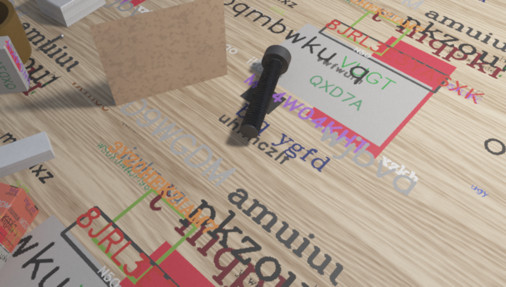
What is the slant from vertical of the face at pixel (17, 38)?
2 deg
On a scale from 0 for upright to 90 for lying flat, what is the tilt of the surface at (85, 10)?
0 deg
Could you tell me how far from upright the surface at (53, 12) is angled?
0 deg
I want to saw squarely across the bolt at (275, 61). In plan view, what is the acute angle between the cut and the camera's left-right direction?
16 deg
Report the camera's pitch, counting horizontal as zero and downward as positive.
52 deg
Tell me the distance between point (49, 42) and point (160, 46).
14.5 cm
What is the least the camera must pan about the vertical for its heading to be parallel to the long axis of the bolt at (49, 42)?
41 deg
